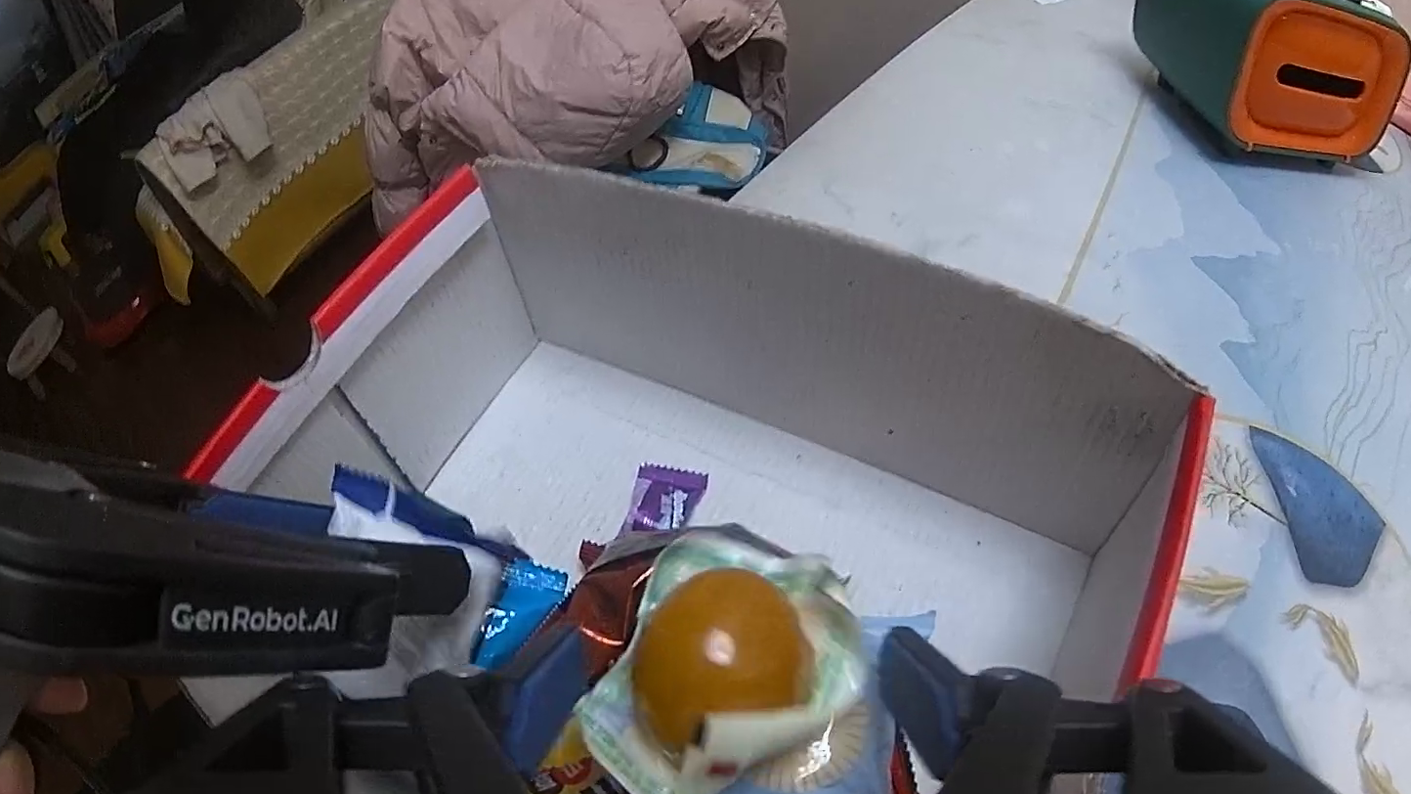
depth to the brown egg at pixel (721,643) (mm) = 130
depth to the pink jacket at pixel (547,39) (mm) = 714
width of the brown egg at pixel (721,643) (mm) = 33
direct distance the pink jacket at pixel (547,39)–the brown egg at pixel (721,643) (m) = 0.816
